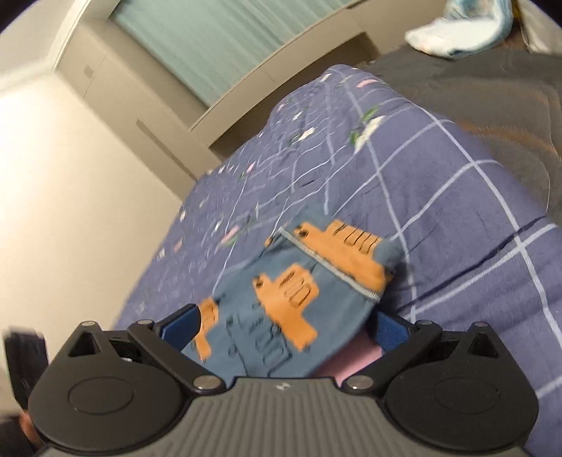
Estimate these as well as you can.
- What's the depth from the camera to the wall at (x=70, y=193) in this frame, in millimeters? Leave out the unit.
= 1290
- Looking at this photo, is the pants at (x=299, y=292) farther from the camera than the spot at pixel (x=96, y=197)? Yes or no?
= no
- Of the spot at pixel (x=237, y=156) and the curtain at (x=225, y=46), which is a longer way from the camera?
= curtain at (x=225, y=46)
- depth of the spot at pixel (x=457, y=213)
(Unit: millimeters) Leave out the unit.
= 122
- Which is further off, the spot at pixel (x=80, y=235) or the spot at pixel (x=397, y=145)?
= spot at pixel (x=80, y=235)
